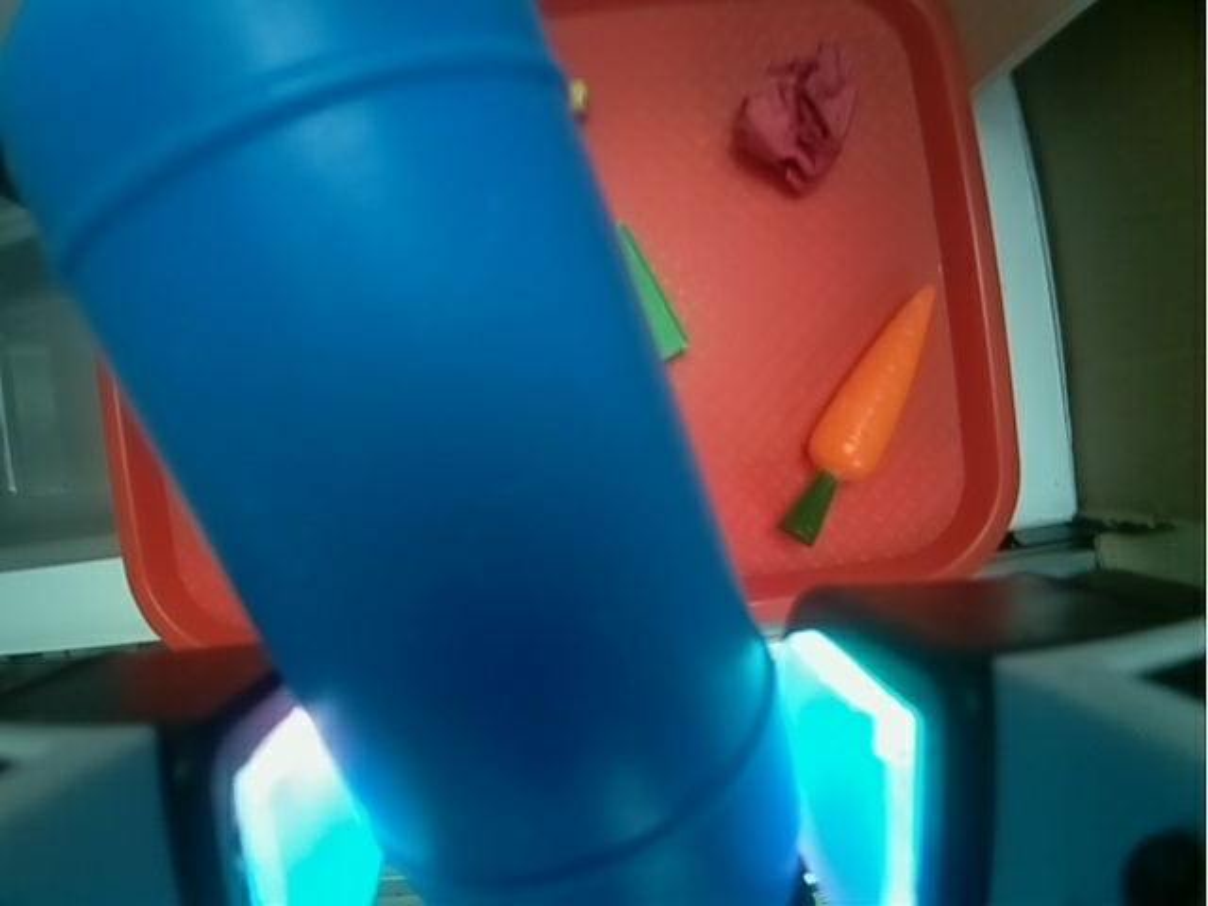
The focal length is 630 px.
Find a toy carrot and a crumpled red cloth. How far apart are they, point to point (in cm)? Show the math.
Toy carrot: at (865, 414), depth ≈ 26.6 cm
Crumpled red cloth: at (797, 116), depth ≈ 25.0 cm
Gap in the image plane ≈ 12.7 cm
Depth gap = 26.6 - 25.0 = 1.6 cm
Straight-line distance = √(gap in the image plane² + depth gap²) = √(12.7² + 1.6²) = 12.8 cm
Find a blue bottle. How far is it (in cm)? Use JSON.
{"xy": [406, 472], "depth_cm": 5.0}
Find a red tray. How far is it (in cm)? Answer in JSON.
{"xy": [952, 378], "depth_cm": 28.4}
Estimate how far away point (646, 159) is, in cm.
27.9
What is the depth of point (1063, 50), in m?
0.25
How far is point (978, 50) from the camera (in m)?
0.25
